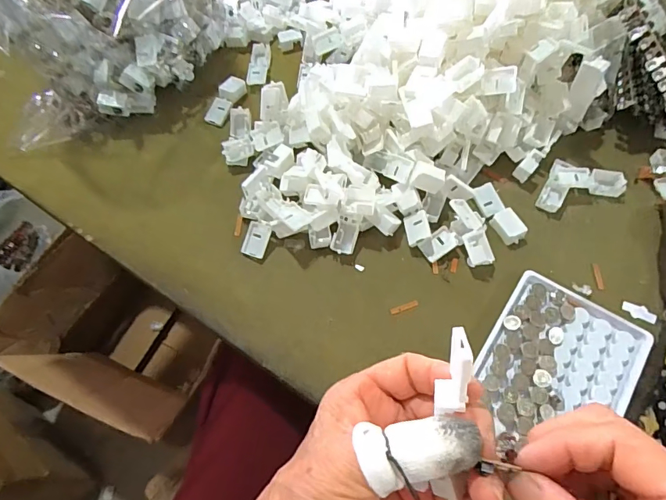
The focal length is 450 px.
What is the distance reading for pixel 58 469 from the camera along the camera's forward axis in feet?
2.680

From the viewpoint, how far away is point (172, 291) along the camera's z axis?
1.167 ft

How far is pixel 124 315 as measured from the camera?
102.6 cm

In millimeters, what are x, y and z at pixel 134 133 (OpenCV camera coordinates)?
(-192, -113, 432)

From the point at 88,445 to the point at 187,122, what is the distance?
0.891 m

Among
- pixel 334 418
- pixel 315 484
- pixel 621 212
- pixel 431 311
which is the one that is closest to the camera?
pixel 315 484

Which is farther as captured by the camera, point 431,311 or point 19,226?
point 19,226

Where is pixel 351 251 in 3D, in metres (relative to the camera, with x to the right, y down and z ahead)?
(0.015, 0.002, 0.358)

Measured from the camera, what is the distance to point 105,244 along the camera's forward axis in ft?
1.254

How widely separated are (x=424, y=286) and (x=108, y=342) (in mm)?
893

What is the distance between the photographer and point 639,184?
377mm

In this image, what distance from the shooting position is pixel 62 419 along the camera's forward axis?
1.002 m

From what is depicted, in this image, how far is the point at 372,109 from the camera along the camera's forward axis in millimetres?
376

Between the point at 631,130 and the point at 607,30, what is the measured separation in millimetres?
91

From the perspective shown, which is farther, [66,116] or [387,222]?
[66,116]

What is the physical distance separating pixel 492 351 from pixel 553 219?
0.430ft

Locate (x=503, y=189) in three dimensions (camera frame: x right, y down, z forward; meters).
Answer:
(0.146, -0.052, 0.383)

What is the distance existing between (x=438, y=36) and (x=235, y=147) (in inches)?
7.71

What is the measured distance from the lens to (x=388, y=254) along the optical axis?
1.182 feet

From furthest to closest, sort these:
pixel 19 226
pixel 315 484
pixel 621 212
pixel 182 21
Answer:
pixel 19 226, pixel 182 21, pixel 621 212, pixel 315 484

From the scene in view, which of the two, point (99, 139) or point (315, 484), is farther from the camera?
point (99, 139)

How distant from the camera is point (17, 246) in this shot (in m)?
1.046

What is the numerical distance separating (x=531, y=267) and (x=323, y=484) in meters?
0.241
